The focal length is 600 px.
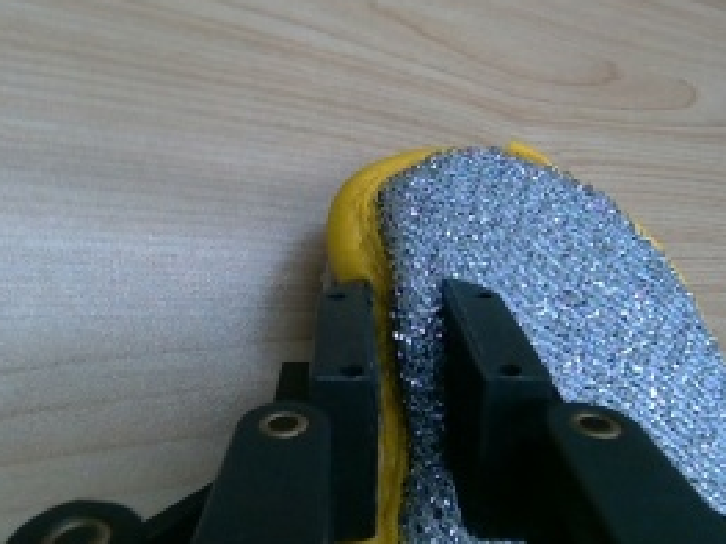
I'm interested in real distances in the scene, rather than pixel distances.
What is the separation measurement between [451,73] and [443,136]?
2.5cm

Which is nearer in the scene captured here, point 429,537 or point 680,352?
point 429,537

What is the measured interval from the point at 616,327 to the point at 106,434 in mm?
91

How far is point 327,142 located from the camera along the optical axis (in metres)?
0.150

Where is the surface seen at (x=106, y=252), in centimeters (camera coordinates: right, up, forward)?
(-5.0, 0.4, 11.6)

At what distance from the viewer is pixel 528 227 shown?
0.334 feet

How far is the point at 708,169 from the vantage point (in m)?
0.221

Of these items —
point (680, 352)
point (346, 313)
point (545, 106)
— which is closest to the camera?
point (346, 313)

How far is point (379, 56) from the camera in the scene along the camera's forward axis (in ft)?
0.558

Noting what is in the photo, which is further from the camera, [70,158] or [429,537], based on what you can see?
[70,158]

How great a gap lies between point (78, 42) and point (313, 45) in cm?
5.8

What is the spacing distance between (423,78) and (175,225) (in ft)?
0.289

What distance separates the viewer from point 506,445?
74mm

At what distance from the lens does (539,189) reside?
10.8cm

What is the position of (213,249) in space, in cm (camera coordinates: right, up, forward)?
(-3.2, 0.5, 12.6)

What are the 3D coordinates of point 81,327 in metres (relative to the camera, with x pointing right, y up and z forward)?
(-0.052, -0.010, 0.109)

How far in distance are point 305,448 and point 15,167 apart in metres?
0.089

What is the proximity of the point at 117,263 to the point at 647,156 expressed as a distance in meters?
0.176

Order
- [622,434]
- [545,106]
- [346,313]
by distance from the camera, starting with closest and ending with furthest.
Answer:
[622,434], [346,313], [545,106]

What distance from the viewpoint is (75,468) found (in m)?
0.100

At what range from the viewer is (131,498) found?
10.1 cm

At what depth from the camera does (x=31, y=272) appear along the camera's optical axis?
4.27 inches

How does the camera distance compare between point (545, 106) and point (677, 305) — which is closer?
point (677, 305)
